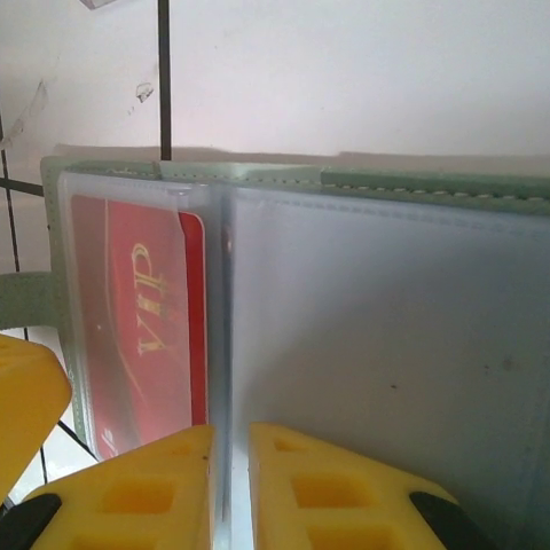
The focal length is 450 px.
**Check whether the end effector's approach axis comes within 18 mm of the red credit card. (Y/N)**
N.

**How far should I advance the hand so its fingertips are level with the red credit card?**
27 mm.

